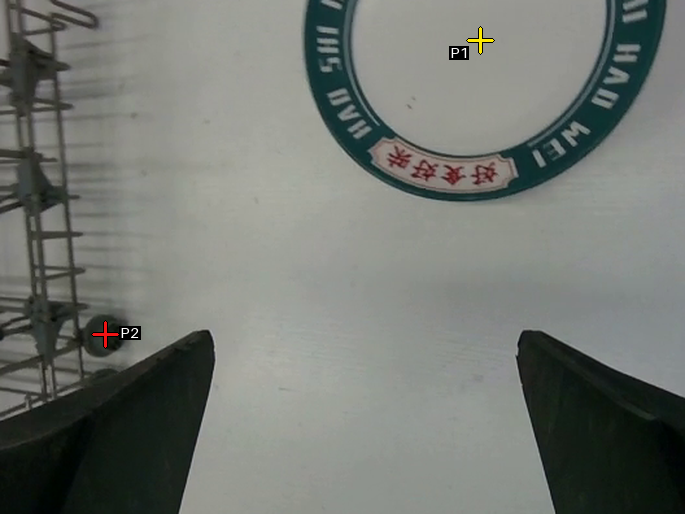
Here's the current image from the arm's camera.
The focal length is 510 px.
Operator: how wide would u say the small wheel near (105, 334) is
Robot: Maybe 0.036 m.
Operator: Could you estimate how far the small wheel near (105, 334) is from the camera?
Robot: About 0.419 m from the camera.
